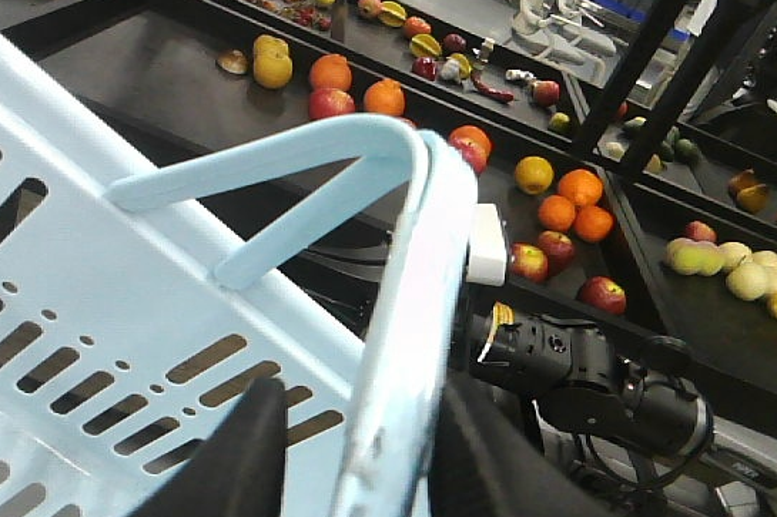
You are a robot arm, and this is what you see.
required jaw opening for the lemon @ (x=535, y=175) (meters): 0.08
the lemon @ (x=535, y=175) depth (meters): 1.50
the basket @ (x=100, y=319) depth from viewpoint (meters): 0.25
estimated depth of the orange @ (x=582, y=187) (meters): 1.51
